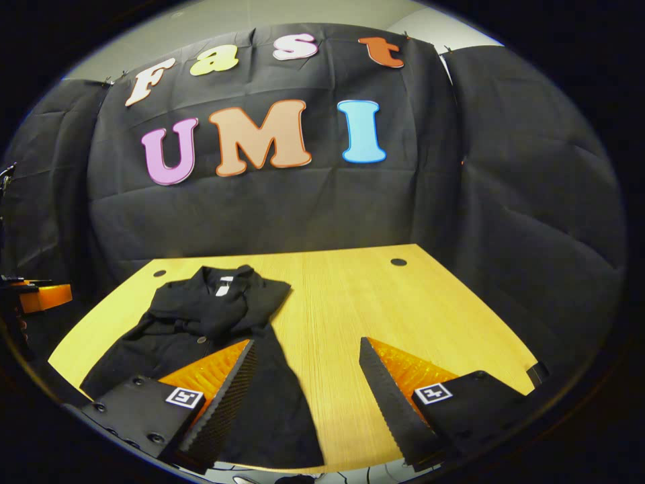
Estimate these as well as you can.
**Question:** Tell me the distance from the camera to the wooden table @ (387, 316). Use a full sentence. Don't guess: give "None" if it isn't shown.
**Answer:** The image puts the wooden table @ (387, 316) at a depth of 0.42 metres.

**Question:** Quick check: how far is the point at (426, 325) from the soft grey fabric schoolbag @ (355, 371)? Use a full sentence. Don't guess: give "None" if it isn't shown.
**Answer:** None

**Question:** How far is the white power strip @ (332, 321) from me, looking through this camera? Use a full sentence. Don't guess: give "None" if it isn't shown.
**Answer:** None

